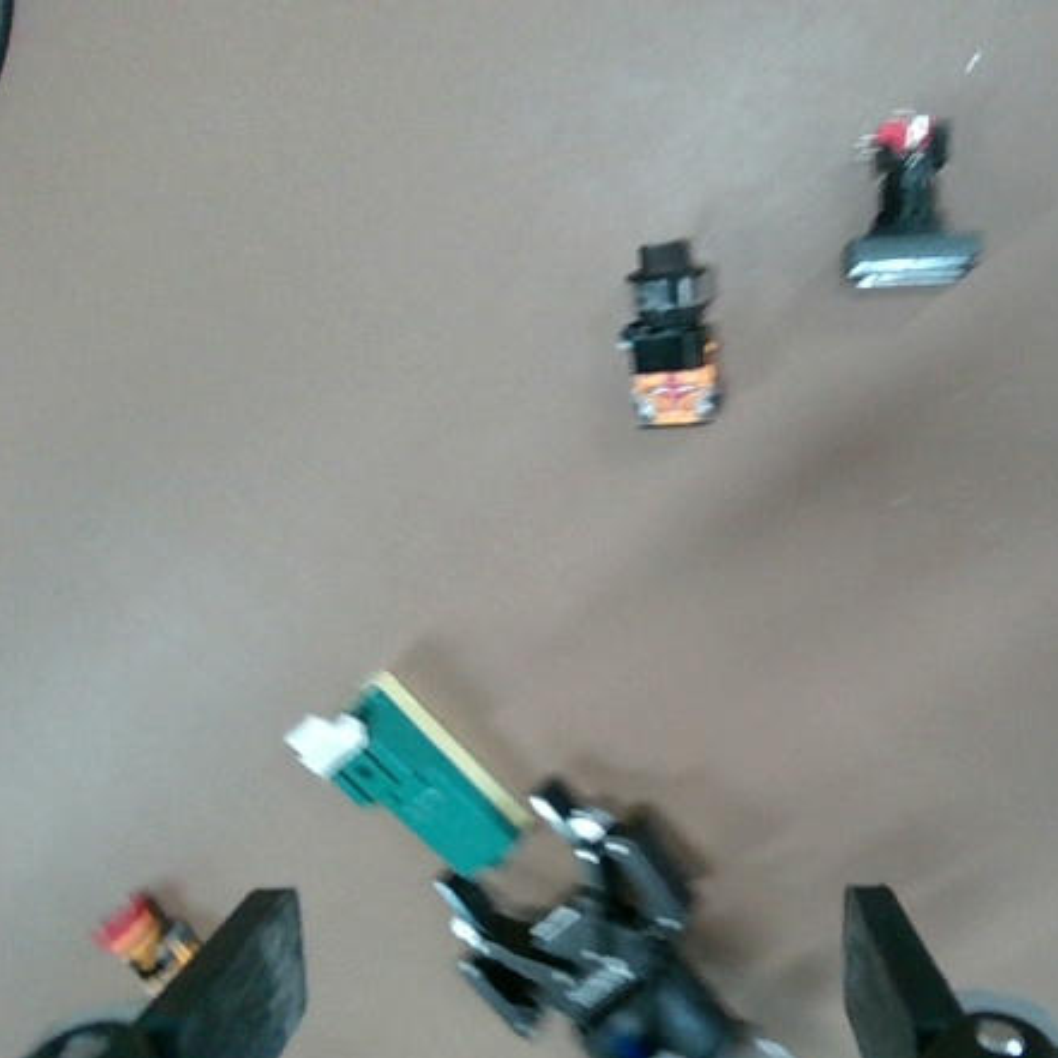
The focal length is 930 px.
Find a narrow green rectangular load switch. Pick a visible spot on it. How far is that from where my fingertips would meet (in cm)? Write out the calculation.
Where the fingertips would meet: at (573, 917), depth: about 16.4 cm
Narrow green rectangular load switch: at (385, 749), depth: about 48.0 cm
Ahead = object depth - fingertip depth = 48.0 - 16.4 = 31.6 cm
Right of the fingertips: about -11.8 cm
Down from the fingertips: about 2.8 cm
Straight-line distance = sqrt(ahead^2 + right^2 + down^2) = sqrt(31.6^2 + (-11.8)^2 + 2.8^2) = 33.8 cm
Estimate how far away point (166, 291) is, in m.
0.46
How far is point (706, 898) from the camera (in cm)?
53.9
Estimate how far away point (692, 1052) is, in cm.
48.8
